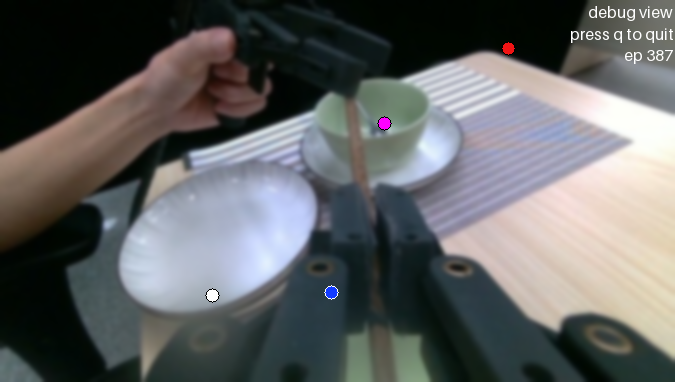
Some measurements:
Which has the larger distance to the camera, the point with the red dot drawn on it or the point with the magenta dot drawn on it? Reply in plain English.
Depth comparison of the point with the red dot drawn on it and the point with the magenta dot drawn on it: the farther is the point with the red dot drawn on it.

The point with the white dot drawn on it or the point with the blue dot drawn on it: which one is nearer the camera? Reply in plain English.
Of the two, the point with the white dot drawn on it and the point with the blue dot drawn on it, the one nearest the camera is the point with the blue dot drawn on it.

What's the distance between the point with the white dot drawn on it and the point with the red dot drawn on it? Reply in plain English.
The point with the white dot drawn on it and the point with the red dot drawn on it sit about 157.2 cm from each other.

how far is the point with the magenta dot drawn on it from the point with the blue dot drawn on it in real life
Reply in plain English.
The real-world distance between the point with the blue dot drawn on it and the point with the magenta dot drawn on it is approximately 37.3 cm.

